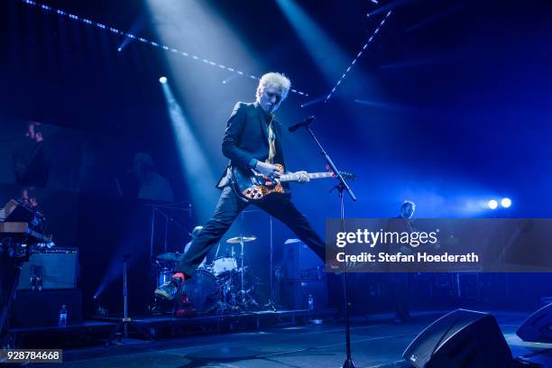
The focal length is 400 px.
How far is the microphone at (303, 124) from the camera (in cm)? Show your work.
Opposite edges: (288, 131), (315, 117)
Physical size across the view ≈ 25.4 cm
Apparent size = √((315 - 288)² + (131 - 117)²) = 30 px
Distance from the camera = focal length × physical size / apparent size = 400 × 25.4 / 30 = 338.7 cm
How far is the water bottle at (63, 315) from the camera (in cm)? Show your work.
Opposite edges: (64, 304), (62, 326)
Physical size across the view ≈ 32.7 cm
Apparent size = √((64 - 62)² + (326 - 304)²) = 22 px
Distance from the camera = focal length × physical size / apparent size = 400 × 32.7 / 22 = 594.5 cm
